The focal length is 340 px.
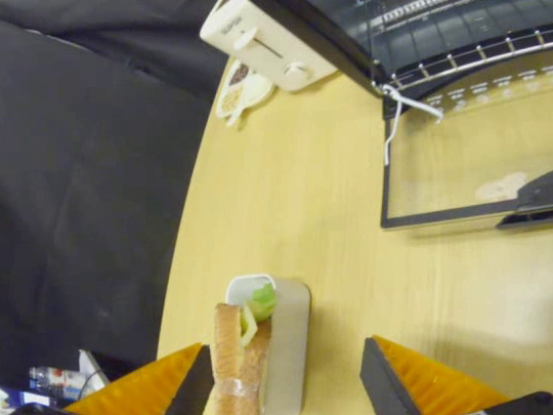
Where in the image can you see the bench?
(338, 179)

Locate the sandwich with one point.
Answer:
[239,375]

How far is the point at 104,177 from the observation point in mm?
796

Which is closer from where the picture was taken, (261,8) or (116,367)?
(261,8)

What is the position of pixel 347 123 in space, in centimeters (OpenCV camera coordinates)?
(6.9, -9.5, 31.4)

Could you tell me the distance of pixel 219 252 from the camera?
406 mm

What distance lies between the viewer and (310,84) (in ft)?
1.253

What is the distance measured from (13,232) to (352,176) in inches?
32.83

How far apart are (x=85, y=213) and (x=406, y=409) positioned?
2.893 ft

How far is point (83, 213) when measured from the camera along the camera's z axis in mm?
772

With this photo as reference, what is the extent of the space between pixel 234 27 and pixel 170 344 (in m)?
0.477

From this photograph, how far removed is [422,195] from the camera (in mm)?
230

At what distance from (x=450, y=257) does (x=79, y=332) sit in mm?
931

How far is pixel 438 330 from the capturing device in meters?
0.187

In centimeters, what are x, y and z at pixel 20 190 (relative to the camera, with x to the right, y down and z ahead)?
(-64.8, -6.1, 67.0)

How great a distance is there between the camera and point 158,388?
0.312 ft

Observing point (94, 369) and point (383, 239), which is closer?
point (383, 239)

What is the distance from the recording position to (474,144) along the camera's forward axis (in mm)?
210

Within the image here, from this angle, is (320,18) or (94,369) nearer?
(320,18)
